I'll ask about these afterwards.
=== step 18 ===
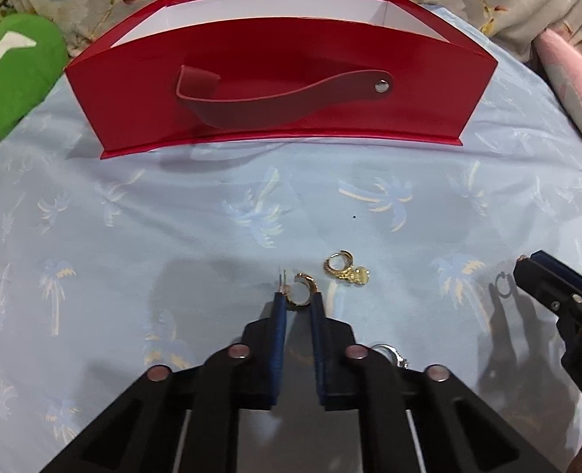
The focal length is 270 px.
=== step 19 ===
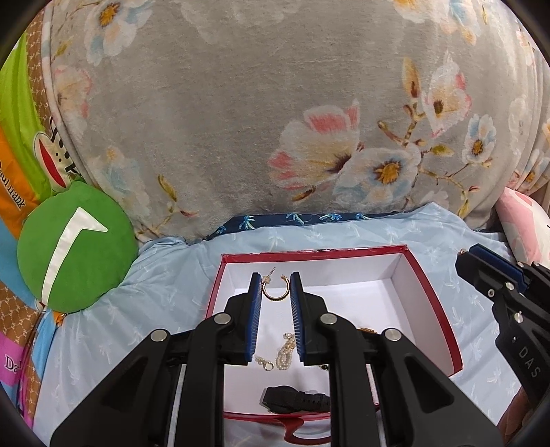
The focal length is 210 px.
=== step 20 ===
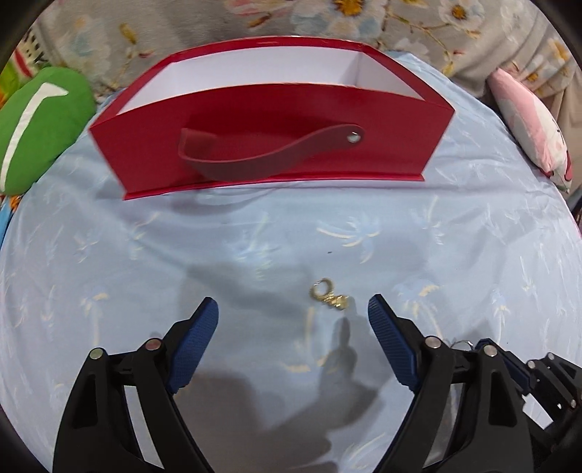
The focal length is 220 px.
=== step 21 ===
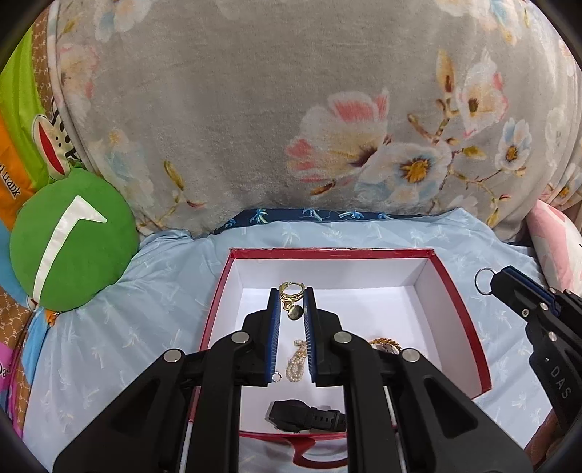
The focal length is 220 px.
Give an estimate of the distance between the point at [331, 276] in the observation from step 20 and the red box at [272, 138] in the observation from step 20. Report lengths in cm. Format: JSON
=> {"value_cm": 11.2}
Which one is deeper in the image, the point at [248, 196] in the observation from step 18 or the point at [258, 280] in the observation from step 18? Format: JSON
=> {"value": "point at [248, 196] in the observation from step 18"}
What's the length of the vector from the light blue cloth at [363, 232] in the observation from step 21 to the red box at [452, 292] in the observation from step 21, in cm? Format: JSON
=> {"value_cm": 20.9}
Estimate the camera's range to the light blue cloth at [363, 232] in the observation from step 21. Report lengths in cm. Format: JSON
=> {"value_cm": 41.9}
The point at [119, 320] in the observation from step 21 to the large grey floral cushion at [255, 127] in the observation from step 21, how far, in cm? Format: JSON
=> {"value_cm": 41.5}
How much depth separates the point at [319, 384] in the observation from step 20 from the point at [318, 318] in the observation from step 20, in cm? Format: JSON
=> {"value_cm": 2.3}
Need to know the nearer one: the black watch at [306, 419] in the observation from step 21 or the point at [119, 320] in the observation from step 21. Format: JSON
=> {"value": "black watch at [306, 419] in the observation from step 21"}
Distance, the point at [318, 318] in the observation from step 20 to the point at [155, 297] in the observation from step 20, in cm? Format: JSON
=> {"value_cm": 11.8}
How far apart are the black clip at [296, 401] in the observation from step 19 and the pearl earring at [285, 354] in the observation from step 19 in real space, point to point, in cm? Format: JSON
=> {"value_cm": 8.5}
